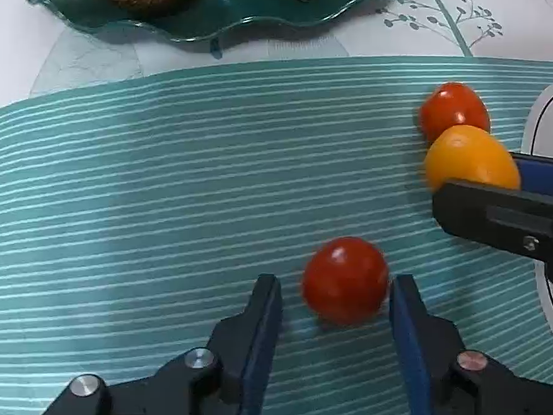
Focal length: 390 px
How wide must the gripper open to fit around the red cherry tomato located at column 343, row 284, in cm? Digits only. 2.6
